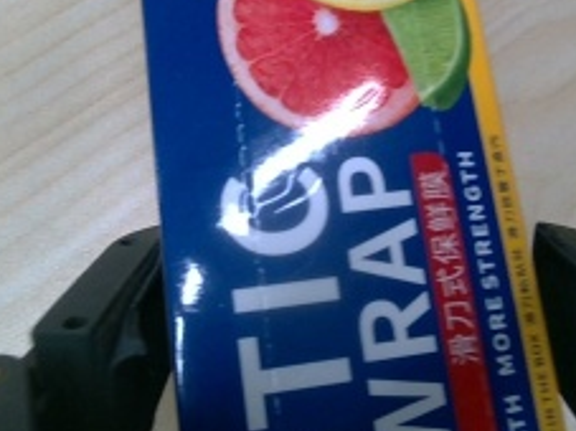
For the log: distance between the spot at pixel (x=123, y=214) and the box at (x=361, y=176)?
A. 3 centimeters B. 4 centimeters C. 2 centimeters D. 7 centimeters
Answer:
D
Checking: how far is the box at (x=361, y=176) from my camera right now?
A. 8 centimeters B. 5 centimeters
Answer:
A
What distance is the spot at pixel (x=544, y=150) from the camera at?
A. 9 centimeters B. 14 centimeters C. 22 centimeters
Answer:
B
